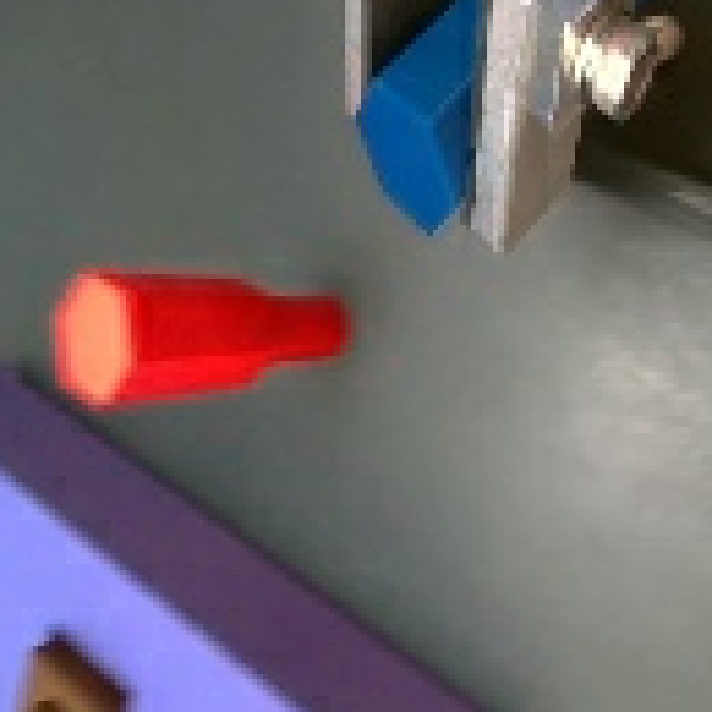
Point (353, 632) — depth?
[a] 0.19 m
[b] 0.27 m
Answer: [b] 0.27 m
Point (156, 194) — depth?
[a] 1.15 m
[b] 0.60 m
[c] 0.31 m
Answer: [c] 0.31 m
Point (490, 282) — depth?
[a] 0.18 m
[b] 0.36 m
[c] 0.12 m
[d] 0.25 m
Answer: [d] 0.25 m
Point (501, 435) — depth?
[a] 0.13 m
[b] 0.25 m
[c] 0.48 m
Answer: [b] 0.25 m
